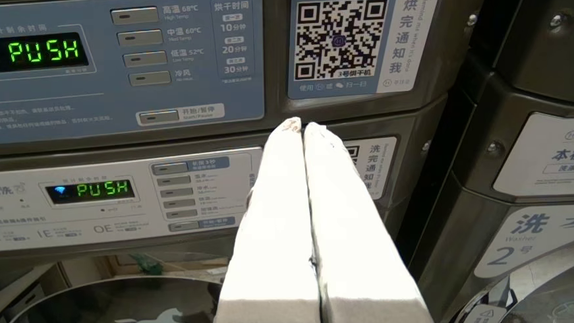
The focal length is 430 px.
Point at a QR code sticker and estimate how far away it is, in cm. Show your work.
Position in the image: (339, 27)
Edge pixels: (295, 40), (381, 38)
Size in pixels = √((381 − 295)² + (40 − 38)²) = 86 px
Real size ≈ 6.4 cm
Distance from the camera = focal length × real size / size in pixels = 430 × 6.4 / 86 = 32.0 cm
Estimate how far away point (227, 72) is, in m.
0.307
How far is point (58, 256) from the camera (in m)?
0.447
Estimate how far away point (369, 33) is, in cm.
30.9
